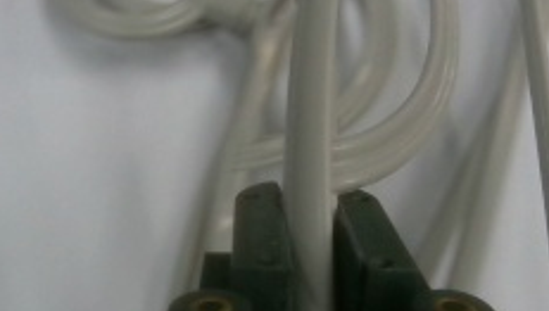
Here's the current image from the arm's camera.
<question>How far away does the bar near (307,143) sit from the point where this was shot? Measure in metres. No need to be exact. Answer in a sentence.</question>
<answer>The range from the camera to the bar near (307,143) is 0.10 m.</answer>
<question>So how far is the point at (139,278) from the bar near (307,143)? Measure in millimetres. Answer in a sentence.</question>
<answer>As the crow flies, the point at (139,278) to the bar near (307,143) is 109 mm.</answer>
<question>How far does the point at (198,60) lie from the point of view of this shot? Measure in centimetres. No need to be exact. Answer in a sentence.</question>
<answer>Measured from the camera, the point at (198,60) is 22 cm away.</answer>
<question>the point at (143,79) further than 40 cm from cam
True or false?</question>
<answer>False</answer>
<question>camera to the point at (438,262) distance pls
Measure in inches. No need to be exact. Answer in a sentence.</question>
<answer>The camera is separated from the point at (438,262) by 8 in.</answer>
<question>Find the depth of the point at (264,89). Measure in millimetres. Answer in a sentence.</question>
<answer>The point at (264,89) appears at a camera distance of 214 mm.</answer>
